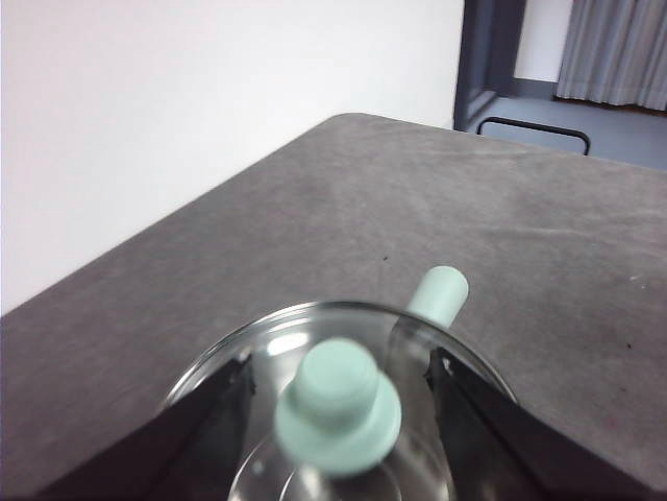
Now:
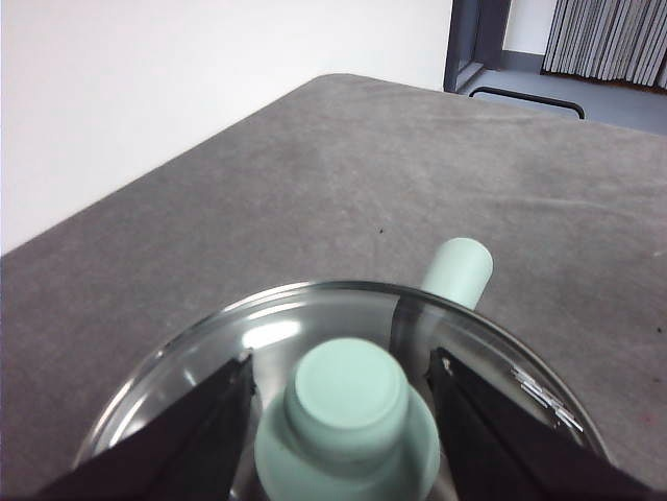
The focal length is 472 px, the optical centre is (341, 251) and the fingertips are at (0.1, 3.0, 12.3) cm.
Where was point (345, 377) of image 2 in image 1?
[338, 365]
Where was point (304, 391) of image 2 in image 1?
[309, 374]
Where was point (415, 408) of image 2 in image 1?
[382, 385]
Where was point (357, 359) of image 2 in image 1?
[344, 352]
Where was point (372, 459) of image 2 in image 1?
[355, 417]
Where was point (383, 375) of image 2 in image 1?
[359, 362]
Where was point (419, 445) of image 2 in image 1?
[386, 410]
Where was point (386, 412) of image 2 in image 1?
[361, 385]
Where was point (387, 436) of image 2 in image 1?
[362, 401]
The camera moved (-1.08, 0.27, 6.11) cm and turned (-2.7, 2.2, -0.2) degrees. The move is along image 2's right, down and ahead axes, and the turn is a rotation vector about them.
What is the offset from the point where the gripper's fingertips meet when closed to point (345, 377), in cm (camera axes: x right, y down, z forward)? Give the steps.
In image 1: (338, 365)
Lens distortion: small
Without the rotation = (338, 365) rotated by (2.7, -2.2, 0.2) degrees = (320, 342)
Disparity in y = 342 - 377 = -35 px
Pixels from centre = 342 - 251 = 91 px
Depth = (focal length × move down - pixels from centre × move ahead) / disparity = (472 × 0.27 - 91 × 6.11) / (-35) = (127.44 - 556.01) / (-35) = -428.57 / (-35) = 12.2 cm
Right of the camera = (x - centre x) × depth / focal length = (345 - 341) × 12.2 / 472 = 0.1 cm
Down from the camera = (y - centre y) × depth / focal length = (377 - 251) × 12.2 / 472 = 3.3 cm
Offset = (right, down, depth) - fingertips = (0.1, 3.3, 12.2) - (0.1, 3.0, 12.3) = (0.0, 0.3, -0.1) cm
Would the fingertips close on that exact spot? yes
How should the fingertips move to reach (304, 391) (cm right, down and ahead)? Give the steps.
In image 1: (309, 374)
Lens distortion: small
Without the rotation = (309, 374) rotated by (2.7, -2.2, 0.2) degrees = (291, 351)
Disparity in y = 351 - 391 = -40 px
Pixels from centre = 351 - 251 = 100 px
Depth = (focal length × move down - pixels from centre × move ahead) / disparity = (472 × 0.27 - 100 × 6.11) / (-40) = (127.44 - 611) / (-40) = -483.56 / (-40) = 12.1 cm
Right of the camera = (x - centre x) × depth / focal length = (304 - 341) × 12.1 / 472 = -0.9 cm
Down from the camera = (y - centre y) × depth / focal length = (391 - 251) × 12.1 / 472 = 3.6 cm
Offset = (right, down, depth) - fingertips = (-0.9, 3.6, 12.1) - (0.1, 3.0, 12.3) = (-1.0, 0.6, -0.2) cm
Would the fingertips close on that exact spot? yes
